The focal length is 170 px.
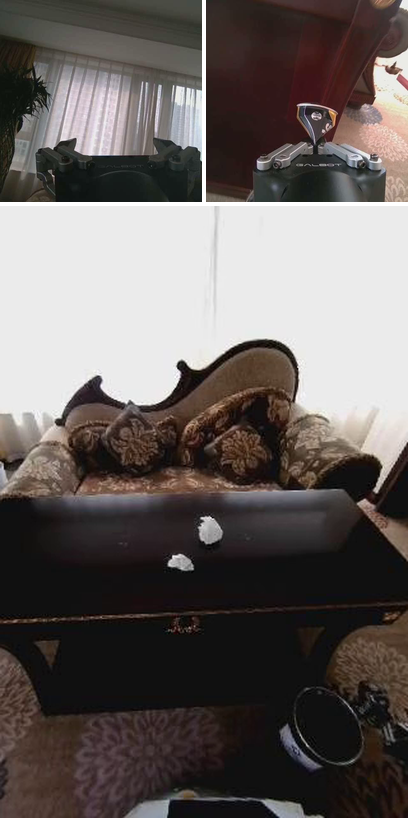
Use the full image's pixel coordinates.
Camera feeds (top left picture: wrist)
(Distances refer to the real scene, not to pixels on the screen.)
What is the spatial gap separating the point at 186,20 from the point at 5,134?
224.3 centimetres

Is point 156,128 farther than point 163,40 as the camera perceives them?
Yes

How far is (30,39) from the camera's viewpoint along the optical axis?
2.344 metres

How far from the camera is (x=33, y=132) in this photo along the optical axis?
240.5 cm

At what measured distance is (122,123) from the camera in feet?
8.102

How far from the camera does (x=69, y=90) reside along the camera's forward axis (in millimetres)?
2545

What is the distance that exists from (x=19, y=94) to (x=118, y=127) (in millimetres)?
1404

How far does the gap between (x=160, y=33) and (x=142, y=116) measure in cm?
120.0

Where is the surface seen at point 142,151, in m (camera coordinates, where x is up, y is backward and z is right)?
(-0.737, -2.375, 0.596)

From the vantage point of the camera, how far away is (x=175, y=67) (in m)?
2.331

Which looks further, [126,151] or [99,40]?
[126,151]

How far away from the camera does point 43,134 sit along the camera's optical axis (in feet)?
7.879

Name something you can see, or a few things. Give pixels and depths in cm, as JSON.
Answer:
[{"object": "sheer curtains", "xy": [139, 114], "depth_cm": 251.5}]

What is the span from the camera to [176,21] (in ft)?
5.866

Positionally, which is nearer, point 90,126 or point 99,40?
point 99,40

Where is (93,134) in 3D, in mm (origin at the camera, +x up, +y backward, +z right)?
(-488, -2418, -112)

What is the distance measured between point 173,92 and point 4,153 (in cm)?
244.4

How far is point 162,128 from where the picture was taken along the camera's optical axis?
8.193 feet
